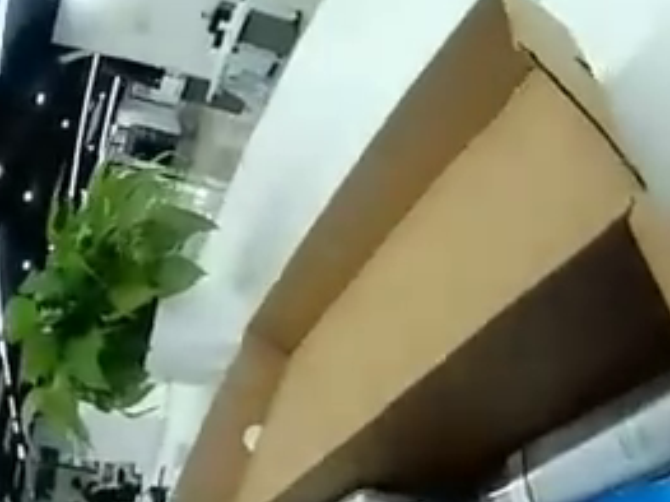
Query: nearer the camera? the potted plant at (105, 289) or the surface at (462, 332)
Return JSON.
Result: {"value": "surface at (462, 332)"}
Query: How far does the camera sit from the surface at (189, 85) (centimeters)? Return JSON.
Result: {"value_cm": 522.8}
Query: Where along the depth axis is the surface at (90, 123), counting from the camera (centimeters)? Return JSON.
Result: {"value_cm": 531.1}
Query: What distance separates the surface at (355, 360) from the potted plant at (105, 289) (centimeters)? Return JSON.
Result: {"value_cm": 44.4}
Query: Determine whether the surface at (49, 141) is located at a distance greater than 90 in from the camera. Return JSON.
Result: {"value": true}
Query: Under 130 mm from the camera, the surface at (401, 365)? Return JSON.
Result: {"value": false}
